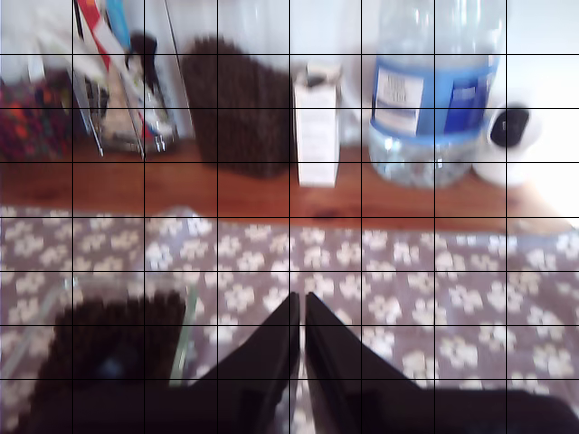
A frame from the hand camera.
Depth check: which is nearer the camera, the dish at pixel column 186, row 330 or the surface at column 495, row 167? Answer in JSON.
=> {"result": "dish at pixel column 186, row 330"}
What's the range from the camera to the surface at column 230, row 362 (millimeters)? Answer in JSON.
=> {"result_mm": 88}
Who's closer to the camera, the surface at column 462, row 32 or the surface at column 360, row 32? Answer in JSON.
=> {"result": "surface at column 462, row 32"}
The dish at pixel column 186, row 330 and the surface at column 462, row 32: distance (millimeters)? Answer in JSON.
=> {"result_mm": 444}
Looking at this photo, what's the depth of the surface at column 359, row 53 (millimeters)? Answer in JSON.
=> {"result_mm": 612}
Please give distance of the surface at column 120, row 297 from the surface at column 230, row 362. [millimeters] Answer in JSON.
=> {"result_mm": 301}
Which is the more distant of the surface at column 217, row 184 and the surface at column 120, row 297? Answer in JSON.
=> {"result": "surface at column 217, row 184"}
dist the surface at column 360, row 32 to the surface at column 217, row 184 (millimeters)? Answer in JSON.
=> {"result_mm": 304}
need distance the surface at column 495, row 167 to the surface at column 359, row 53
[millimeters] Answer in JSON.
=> {"result_mm": 255}
